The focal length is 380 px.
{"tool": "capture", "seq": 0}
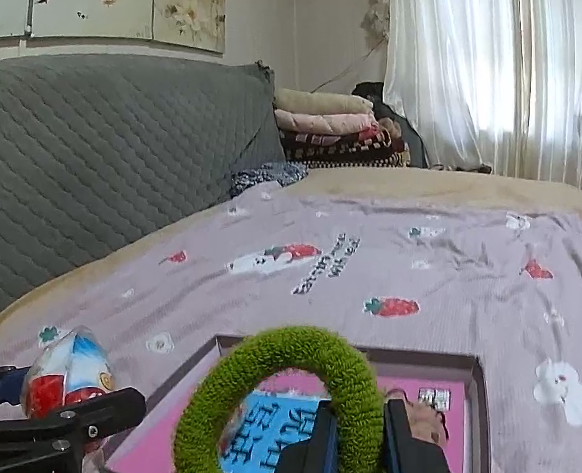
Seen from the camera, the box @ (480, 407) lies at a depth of 0.9 ft.
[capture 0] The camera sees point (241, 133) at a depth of 5.4 ft.
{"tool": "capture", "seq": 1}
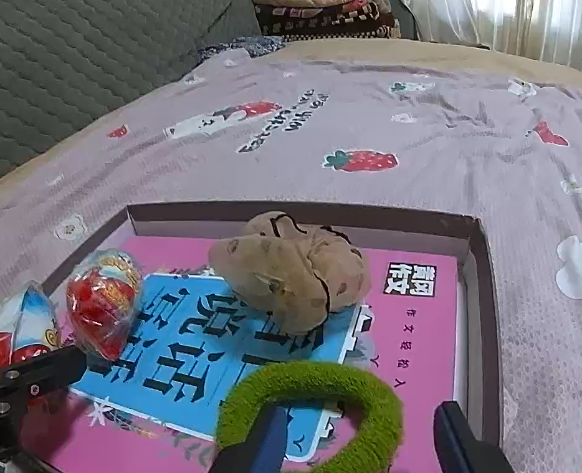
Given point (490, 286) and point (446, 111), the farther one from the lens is point (446, 111).
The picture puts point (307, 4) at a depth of 5.3 ft.
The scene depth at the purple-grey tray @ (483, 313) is 0.6 ft.
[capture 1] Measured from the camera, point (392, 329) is 0.7 ft away.
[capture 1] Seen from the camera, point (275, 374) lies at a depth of 0.5 ft.
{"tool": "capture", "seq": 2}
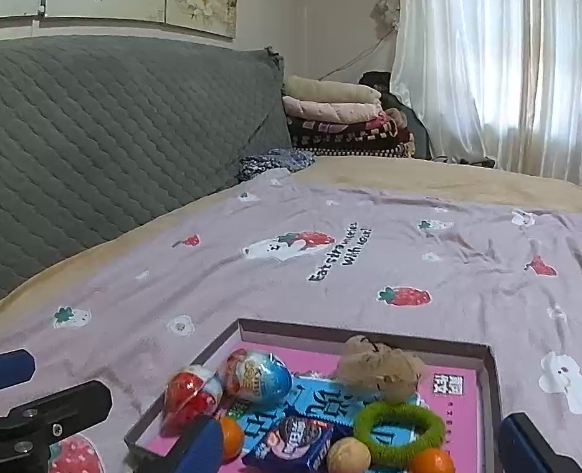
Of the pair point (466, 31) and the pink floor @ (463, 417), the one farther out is point (466, 31).
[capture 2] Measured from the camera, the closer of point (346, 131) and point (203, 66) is point (203, 66).
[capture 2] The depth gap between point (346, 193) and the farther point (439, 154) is 5.0 ft.
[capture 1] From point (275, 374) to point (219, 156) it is 1.2 ft.
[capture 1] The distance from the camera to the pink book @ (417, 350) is 0.6 ft.
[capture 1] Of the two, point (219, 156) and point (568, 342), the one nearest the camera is point (568, 342).
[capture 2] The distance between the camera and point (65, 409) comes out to 0.4 ft.
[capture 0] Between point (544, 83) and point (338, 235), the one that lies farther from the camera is point (544, 83).
